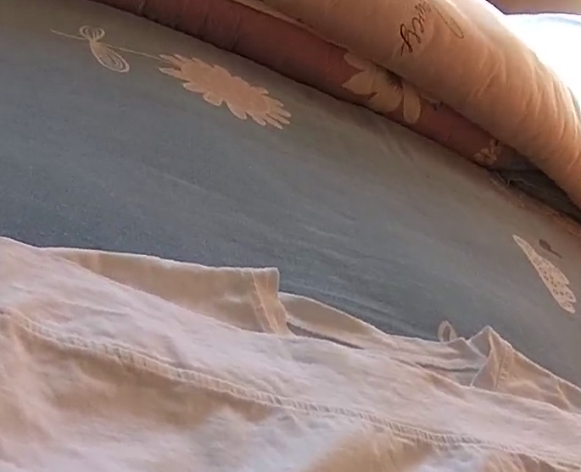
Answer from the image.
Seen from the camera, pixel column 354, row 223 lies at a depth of 507 millimetres.
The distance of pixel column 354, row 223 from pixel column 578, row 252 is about 477 millimetres.
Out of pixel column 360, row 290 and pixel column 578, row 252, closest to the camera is pixel column 360, row 290.
